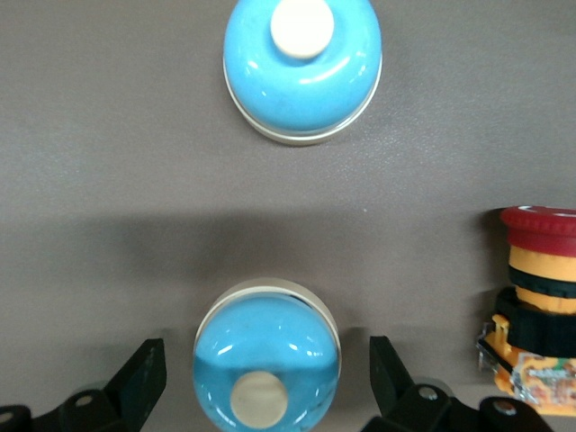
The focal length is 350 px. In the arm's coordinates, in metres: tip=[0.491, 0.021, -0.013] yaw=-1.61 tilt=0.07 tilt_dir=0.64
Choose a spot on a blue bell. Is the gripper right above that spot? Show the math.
Blue bell: pixel (267, 360)
Spot straight below the gripper: (267, 344)
Offset right in the picture ≈ 0.005 m
Offset up in the picture ≈ 0.012 m (measured parallel to the ground, though from here the point appears below the landing spot)
Picture right, in the arm's axes = (cos(yaw), sin(yaw)) = (cos(-1.61), sin(-1.61)) = (-0.039, -0.999)
Picture up, in the arm's axes = (-sin(yaw), cos(yaw)) = (0.999, -0.039)
Move = offset right · picture right + offset up · picture up = 0.005 · (-0.039, -0.999) + 0.012 · (0.999, -0.039) = (0.012, -0.005) m
Target = tip + move = (0.491, 0.021) + (0.012, -0.005) = (0.503, 0.016) m
Distance to move = √(0.012² + (-0.005)²) = 0.013 m
Lined up (within 0.02 m)? 0.013 < 0.02, so yes
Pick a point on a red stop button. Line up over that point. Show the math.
Red stop button: pixel (540, 297)
Spot straight below the gripper: (267, 344)
Offset right in the picture ≈ 0.105 m
Offset up in the picture ≈ 0.031 m
Picture right, in the arm's axes = (cos(yaw), sin(yaw)) = (cos(-1.61), sin(-1.61)) = (-0.039, -0.999)
Picture up, in the arm's axes = (-sin(yaw), cos(yaw)) = (0.999, -0.039)
Move = offset right · picture right + offset up · picture up = 0.105 · (-0.039, -0.999) + 0.031 · (0.999, -0.039) = (0.027, -0.106) m
Target = tip + move = (0.491, 0.021) + (0.027, -0.106) = (0.518, -0.085) m
Distance to move = √(0.027² + (-0.106)²) = 0.109 m
Lined up before moving (within 0.02 m)? 0.109 ≥ 0.02, so no
